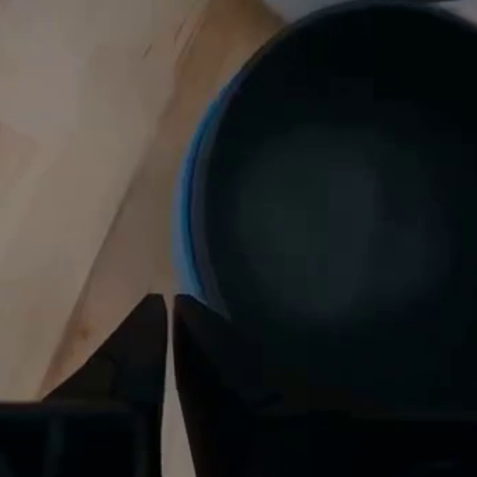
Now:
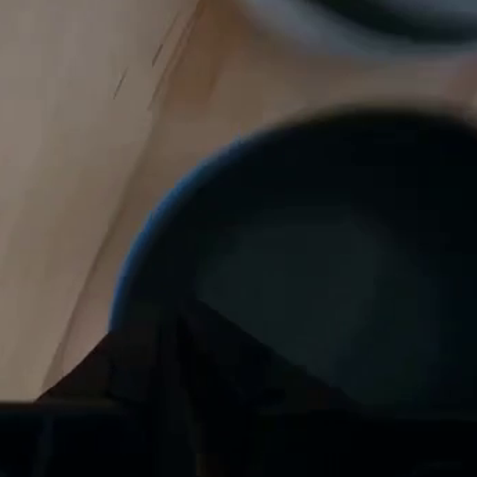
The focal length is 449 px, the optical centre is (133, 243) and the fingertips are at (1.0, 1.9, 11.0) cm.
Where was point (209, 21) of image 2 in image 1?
[221, 6]
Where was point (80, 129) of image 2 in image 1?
[110, 84]
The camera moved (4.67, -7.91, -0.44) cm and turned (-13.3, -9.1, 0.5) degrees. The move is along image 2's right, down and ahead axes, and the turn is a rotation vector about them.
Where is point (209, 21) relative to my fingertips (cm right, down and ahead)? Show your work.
Same point in image 1: (221, 6)
Lens distortion: small
Corrected for the turn = (221, 6) rotated by (13.3, 9.1, -0.5) degrees = (319, -168)
Shift in y = -168 - 21 = -189 px
Pixels from centre = -168 - 243 = -411 px
Depth = (focal length * move down - pixels from centre * move ahead) / shift = (449 * (-7.91) - (-411) * (-0.44)) / (-189) = (-3551.59 - 180.84) / (-189) = -3732.43 / (-189) = 19.7 cm
Right of the camera = (x - centre x) * depth / focal length = (209 - 133) * 19.7 / 449 = 3.3 cm
Down from the camera = (y - centre y) * depth / focal length = (21 - 243) * 19.7 / 449 = -9.7 cm
From the fingertips = (right, down, depth) - fingertips = (3.3, -9.7, 19.7) - (1.0, 1.9, 11.0) = (2.3, -11.6, 8.7) cm
Between the fingers? no
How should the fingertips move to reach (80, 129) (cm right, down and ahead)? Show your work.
Same point in image 1: (110, 84)
Lens distortion: small
Corrected for the turn = (110, 84) rotated by (13.3, 9.1, -0.5) degrees = (181, -48)
Shift in y = -48 - 129 = -177 px
Pixels from centre = -48 - 243 = -291 px
Depth = (focal length * move down - pixels from centre * move ahead) / shift = (449 * (-7.91) - (-291) * (-0.44)) / (-177) = (-3551.59 - 128.04) / (-177) = -3679.63 / (-177) = 20.8 cm
Right of the camera = (x - centre x) * depth / focal length = (80 - 133) * 20.8 / 449 = -2.5 cm
Down from the camera = (y - centre y) * depth / focal length = (129 - 243) * 20.8 / 449 = -5.3 cm
From the fingertips = (right, down, depth) - fingertips = (-2.5, -5.3, 20.8) - (1.0, 1.9, 11.0) = (-3.5, -7.2, 9.8) cm
Between the fingers? no
